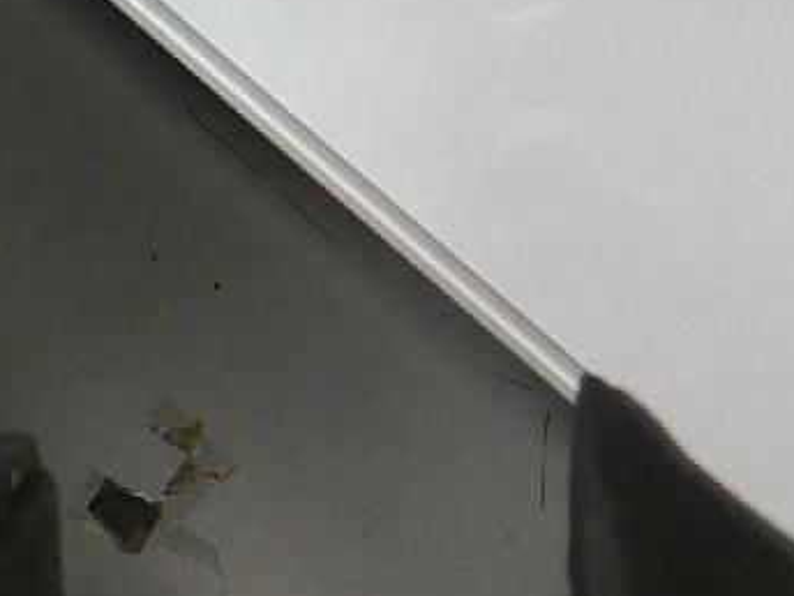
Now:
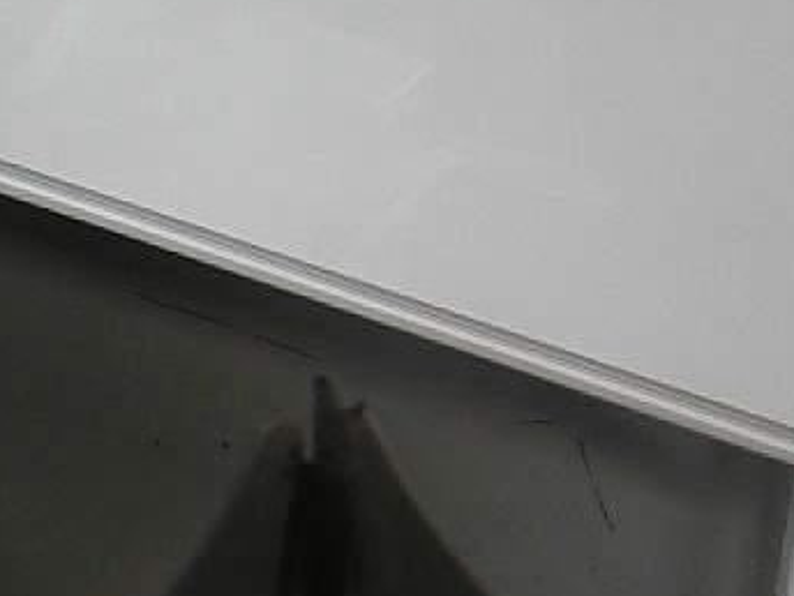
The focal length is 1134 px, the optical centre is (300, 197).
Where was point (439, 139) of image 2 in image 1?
[590, 146]
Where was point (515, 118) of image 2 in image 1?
[681, 160]
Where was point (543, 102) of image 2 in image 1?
[719, 157]
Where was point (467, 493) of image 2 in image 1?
[423, 420]
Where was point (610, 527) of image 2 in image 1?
[542, 504]
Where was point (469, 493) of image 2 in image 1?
[425, 421]
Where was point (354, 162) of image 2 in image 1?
[490, 130]
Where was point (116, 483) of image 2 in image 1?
[101, 280]
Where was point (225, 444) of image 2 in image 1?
[216, 285]
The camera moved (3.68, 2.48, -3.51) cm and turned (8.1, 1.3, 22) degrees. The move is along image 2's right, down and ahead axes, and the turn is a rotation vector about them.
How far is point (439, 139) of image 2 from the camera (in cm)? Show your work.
In image 1: (590, 146)
Lens distortion: small
Without the rotation = (590, 146) rotated by (-8.1, -1.3, -22) degrees = (553, 203)
Disparity in x = 553 - 439 = 114 px
Pixels from centre = 553 - 300 = 253 px
Depth = (focal length * move right - pixels from centre * move ahead) / disparity = (1134 * 3.68 - 253 * (-3.51)) / 114 = (4173.12 - (-888.03)) / 114 = 5061.15 / 114 = 44.4 cm
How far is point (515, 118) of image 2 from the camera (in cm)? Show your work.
In image 1: (681, 160)
Lens distortion: small
Without the rotation = (681, 160) rotated by (-8.1, -1.3, -22) degrees = (641, 182)
Disparity in x = 641 - 515 = 126 px
Pixels from centre = 641 - 300 = 341 px
Depth = (focal length * move right - pixels from centre * move ahead) / disparity = (1134 * 3.68 - 341 * (-3.51)) / 126 = (4173.12 - (-1196.91)) / 126 = 5370.03 / 126 = 42.6 cm
